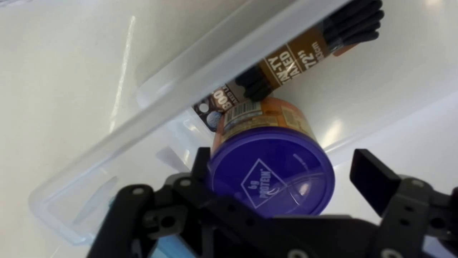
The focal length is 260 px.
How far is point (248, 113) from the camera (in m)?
0.204
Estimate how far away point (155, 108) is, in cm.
23.9
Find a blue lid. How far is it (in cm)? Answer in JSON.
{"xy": [271, 167], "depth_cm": 18.2}
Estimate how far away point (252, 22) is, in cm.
20.7
